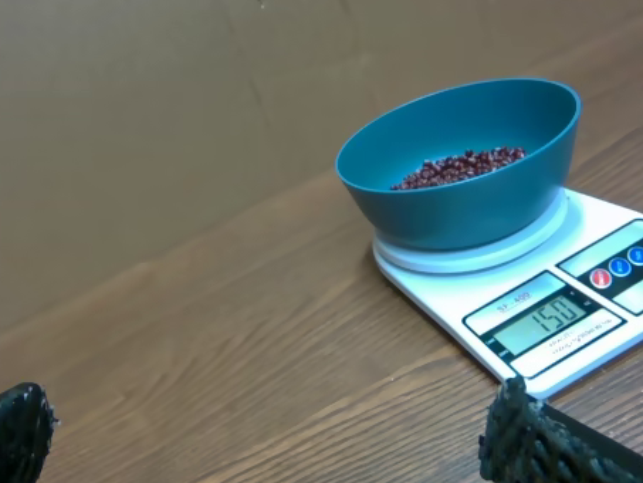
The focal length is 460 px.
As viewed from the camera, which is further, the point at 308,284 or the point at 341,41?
the point at 341,41

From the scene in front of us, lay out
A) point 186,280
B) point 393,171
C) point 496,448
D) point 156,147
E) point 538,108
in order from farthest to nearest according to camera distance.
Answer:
1. point 156,147
2. point 186,280
3. point 393,171
4. point 538,108
5. point 496,448

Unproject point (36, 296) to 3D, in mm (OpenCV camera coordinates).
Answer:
(-366, 70, 554)

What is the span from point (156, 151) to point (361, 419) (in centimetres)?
40.9

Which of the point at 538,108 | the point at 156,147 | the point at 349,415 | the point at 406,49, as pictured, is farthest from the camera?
the point at 406,49

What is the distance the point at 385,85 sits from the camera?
621 millimetres

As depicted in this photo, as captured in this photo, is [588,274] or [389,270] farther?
[389,270]

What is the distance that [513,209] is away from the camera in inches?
11.68

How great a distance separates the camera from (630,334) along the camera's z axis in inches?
10.22

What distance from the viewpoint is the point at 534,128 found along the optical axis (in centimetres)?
36.4

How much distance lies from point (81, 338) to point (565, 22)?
753 millimetres

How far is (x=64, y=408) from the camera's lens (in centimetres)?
38.0

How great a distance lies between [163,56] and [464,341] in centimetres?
44.2

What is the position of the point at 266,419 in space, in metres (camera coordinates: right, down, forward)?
(-0.038, 0.119, 0.305)

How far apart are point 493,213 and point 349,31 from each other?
379 millimetres

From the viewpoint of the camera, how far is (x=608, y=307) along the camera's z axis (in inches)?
10.85

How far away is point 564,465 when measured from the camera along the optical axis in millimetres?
76

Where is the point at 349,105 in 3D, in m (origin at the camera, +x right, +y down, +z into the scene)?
(0.035, -0.178, 0.613)

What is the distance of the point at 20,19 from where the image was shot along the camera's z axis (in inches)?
17.61

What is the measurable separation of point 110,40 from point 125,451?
418 millimetres

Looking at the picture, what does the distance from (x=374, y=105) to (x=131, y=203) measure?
0.34m

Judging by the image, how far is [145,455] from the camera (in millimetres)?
310

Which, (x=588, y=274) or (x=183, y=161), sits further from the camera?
(x=183, y=161)
